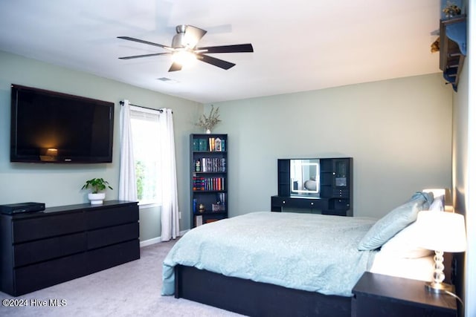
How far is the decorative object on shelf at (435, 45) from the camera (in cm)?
317.4
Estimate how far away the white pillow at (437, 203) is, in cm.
237.3
